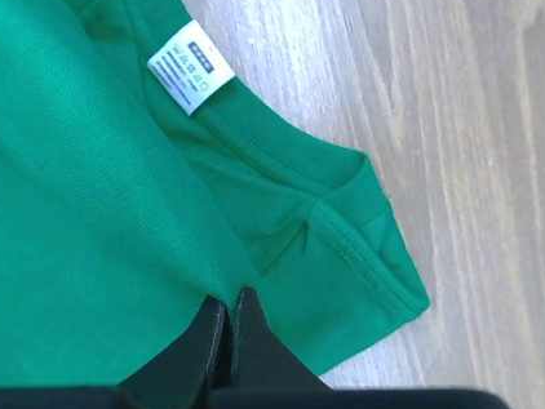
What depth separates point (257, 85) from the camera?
23.6 cm

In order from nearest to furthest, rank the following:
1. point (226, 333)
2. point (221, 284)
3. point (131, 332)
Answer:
point (226, 333)
point (221, 284)
point (131, 332)

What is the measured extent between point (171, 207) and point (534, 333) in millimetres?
184

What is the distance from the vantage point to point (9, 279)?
23.3 cm

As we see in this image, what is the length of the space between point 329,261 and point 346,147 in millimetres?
53

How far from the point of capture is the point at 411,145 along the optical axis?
0.235 meters

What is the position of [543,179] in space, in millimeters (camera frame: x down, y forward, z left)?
(-11, 234, -123)

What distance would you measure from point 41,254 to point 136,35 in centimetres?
11.0

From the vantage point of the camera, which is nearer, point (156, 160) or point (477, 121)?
point (156, 160)

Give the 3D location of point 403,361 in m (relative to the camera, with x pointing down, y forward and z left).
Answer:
(0.075, 0.239, -0.062)

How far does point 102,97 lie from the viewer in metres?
0.154

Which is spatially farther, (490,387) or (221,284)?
(490,387)

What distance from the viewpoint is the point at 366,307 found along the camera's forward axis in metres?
0.234

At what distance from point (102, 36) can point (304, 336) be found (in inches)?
6.54

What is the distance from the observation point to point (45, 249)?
0.231m

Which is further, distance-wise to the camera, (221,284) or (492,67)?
(492,67)

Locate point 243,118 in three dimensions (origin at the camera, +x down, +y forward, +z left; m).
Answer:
(-0.039, 0.234, 0.013)

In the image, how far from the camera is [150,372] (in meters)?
0.084

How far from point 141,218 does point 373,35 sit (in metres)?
0.143

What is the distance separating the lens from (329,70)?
235 mm

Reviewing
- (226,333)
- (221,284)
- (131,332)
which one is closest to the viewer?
(226,333)

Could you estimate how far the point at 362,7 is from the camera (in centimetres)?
23.4

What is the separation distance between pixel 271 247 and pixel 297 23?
10.2 cm
